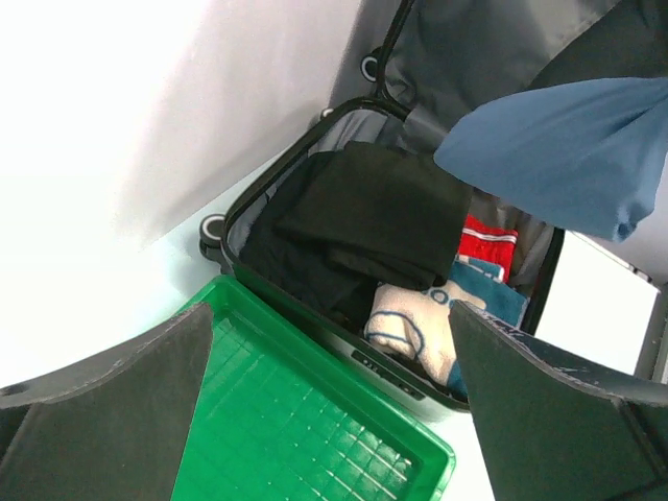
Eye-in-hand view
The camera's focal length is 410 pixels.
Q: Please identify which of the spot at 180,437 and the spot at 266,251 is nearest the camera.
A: The spot at 180,437.
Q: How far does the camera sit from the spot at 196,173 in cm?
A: Around 58.2 cm.
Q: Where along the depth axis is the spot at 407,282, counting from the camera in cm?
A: Around 50.8 cm.
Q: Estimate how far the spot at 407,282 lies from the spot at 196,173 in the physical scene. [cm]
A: Around 33.2 cm.
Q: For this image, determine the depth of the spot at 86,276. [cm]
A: Around 52.5 cm.
